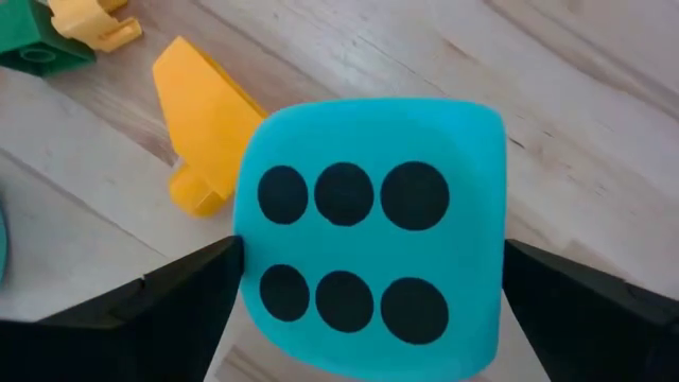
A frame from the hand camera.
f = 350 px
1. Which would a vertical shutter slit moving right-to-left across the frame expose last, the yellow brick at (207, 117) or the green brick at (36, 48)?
the green brick
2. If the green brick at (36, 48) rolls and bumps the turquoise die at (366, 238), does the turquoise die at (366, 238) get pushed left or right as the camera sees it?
right
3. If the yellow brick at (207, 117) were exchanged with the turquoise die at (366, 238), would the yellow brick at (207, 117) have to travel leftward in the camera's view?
no
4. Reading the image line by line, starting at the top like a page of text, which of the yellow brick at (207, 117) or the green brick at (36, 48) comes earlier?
the green brick
